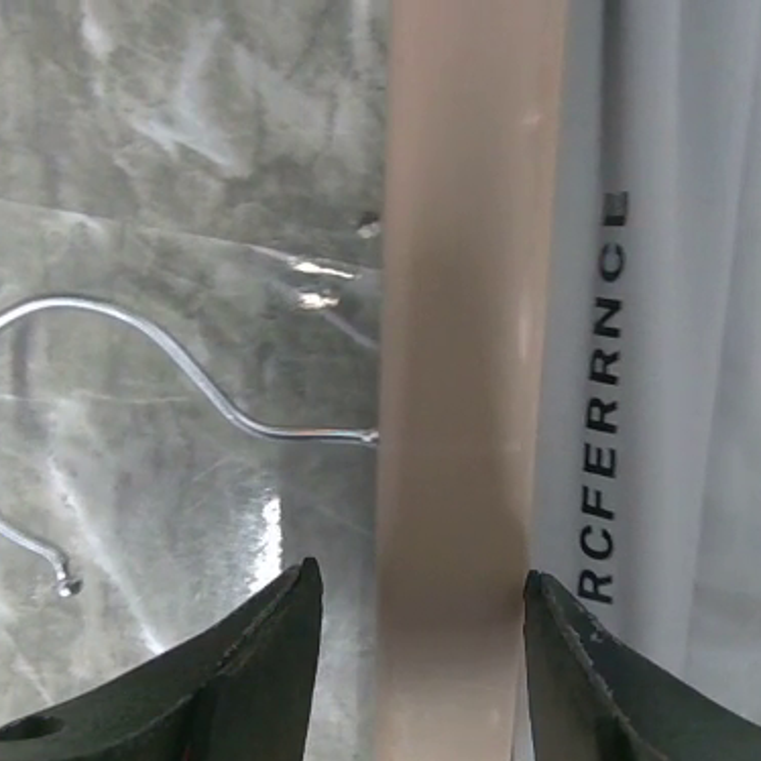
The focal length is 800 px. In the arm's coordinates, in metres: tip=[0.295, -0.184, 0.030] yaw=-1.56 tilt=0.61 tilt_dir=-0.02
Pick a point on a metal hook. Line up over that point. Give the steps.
Metal hook: at (66, 584)
Where the gripper would land: (423, 583)
Offset right in the picture ≈ -0.076 m
Offset up in the picture ≈ -0.007 m
Picture right, in the arm's axes = (cos(yaw), sin(yaw)) = (cos(-1.56), sin(-1.56)) = (0.011, -1.000)
Picture up, in the arm's axes = (-sin(yaw), cos(yaw)) = (1.000, 0.011)
Move = offset right · picture right + offset up · picture up = -0.076 · (0.011, -1.000) + (-0.007) · (1.000, 0.011) = (-0.008, 0.076) m
Target = tip + move = (0.295, -0.184) + (-0.008, 0.076) = (0.287, -0.108) m
Length of the move = √((-0.008)² + 0.076²) = 0.076 m
Lined up before moving (within 0.02 m)? 0.076 ≥ 0.02, so no
